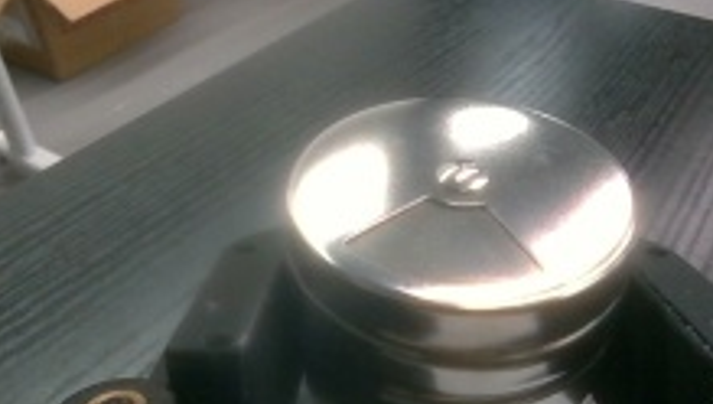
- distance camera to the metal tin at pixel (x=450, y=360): 2.5 in
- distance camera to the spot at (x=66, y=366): 6.5 in
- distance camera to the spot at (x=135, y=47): 91.8 in
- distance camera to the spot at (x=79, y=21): 84.3 in
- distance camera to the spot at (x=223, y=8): 100.7 in
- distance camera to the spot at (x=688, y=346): 2.9 in
